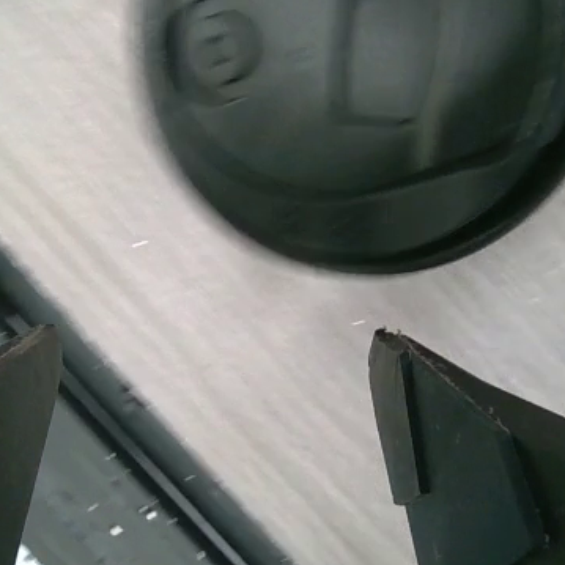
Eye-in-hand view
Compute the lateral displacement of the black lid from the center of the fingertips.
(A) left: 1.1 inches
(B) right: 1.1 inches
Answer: B
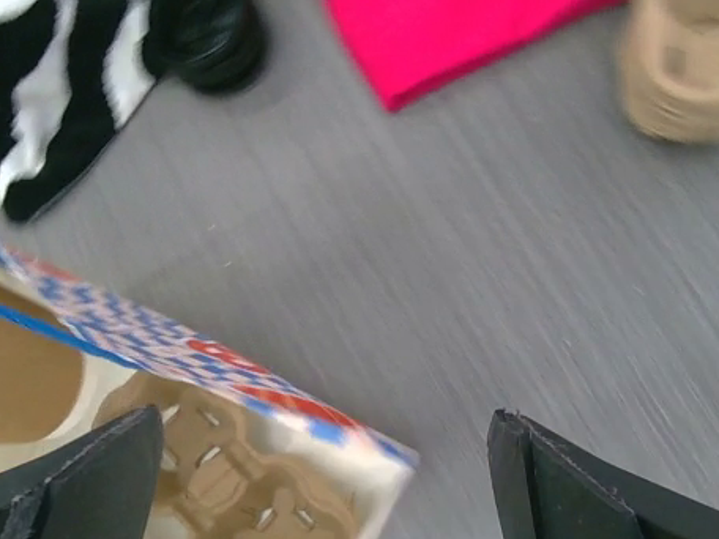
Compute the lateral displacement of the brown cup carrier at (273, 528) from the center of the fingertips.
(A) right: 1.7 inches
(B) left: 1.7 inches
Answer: B
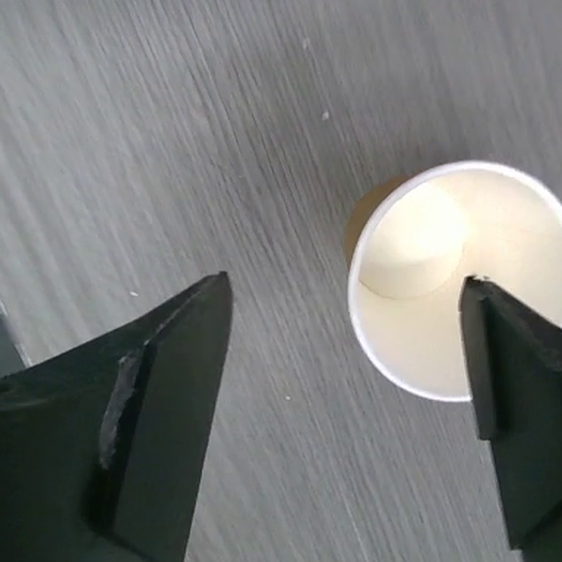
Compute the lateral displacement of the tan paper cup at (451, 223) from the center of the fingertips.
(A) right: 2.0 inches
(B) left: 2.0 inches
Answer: A
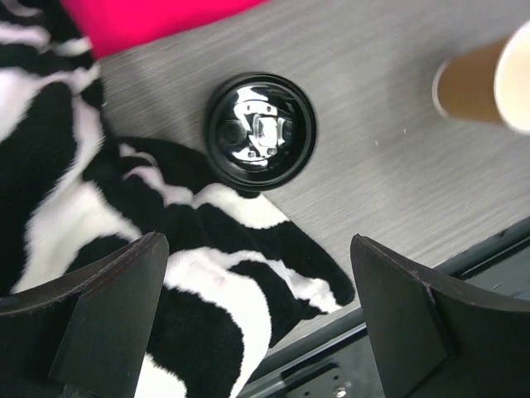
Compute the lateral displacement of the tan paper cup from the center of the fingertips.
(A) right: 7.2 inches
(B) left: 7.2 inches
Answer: A
